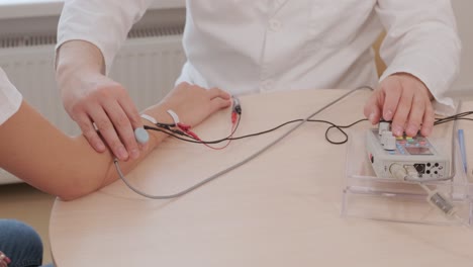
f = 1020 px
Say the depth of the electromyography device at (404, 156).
Around 172 centimeters

